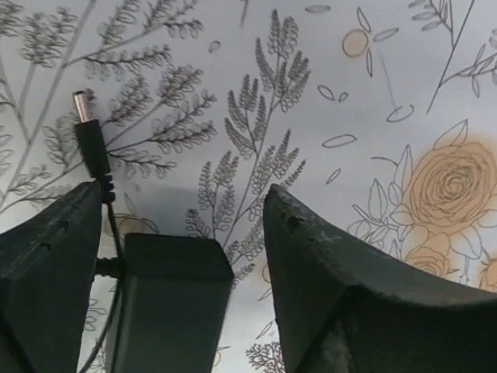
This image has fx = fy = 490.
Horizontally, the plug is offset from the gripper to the left.
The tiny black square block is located 1.4 inches from the end effector's fingertips.
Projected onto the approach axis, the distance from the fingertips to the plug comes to 0.6 inches.
